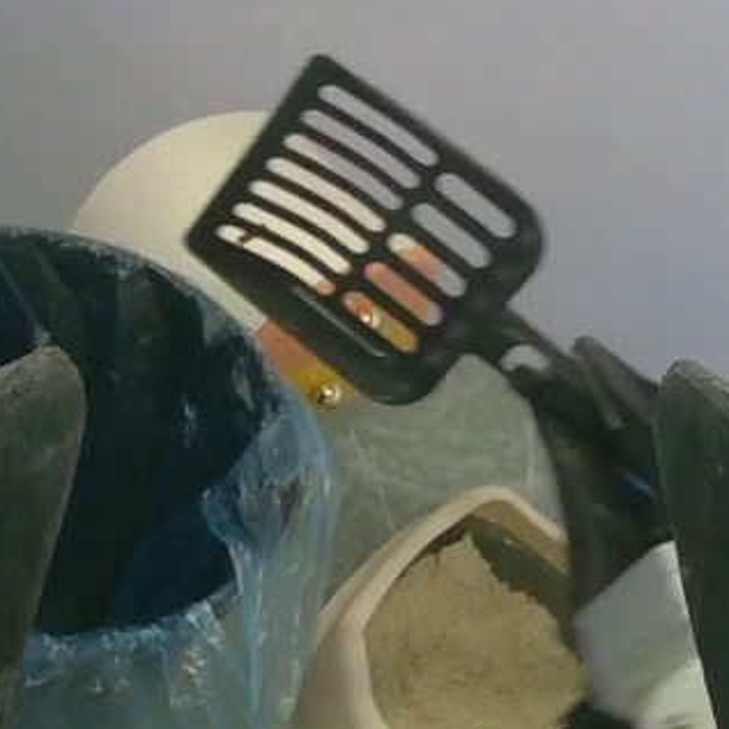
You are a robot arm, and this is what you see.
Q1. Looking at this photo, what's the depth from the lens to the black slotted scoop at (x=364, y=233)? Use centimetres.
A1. roughly 39cm

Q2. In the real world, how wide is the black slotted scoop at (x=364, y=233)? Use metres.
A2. roughly 0.10m

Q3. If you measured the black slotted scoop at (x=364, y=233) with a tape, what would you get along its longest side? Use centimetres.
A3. roughly 14cm

